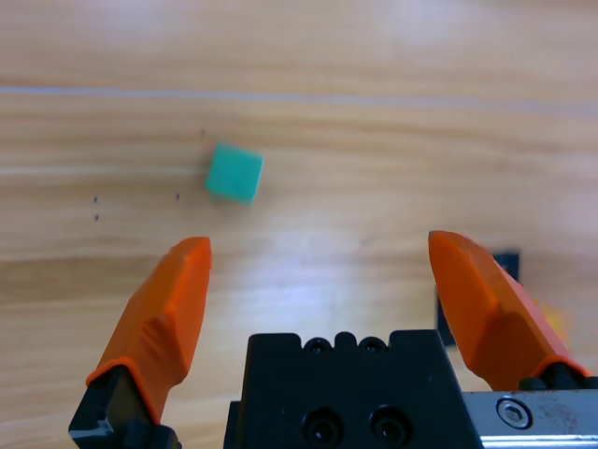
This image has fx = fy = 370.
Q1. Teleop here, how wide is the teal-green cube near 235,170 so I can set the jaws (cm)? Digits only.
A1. 4.0

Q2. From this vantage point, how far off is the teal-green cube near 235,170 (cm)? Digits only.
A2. 30.0

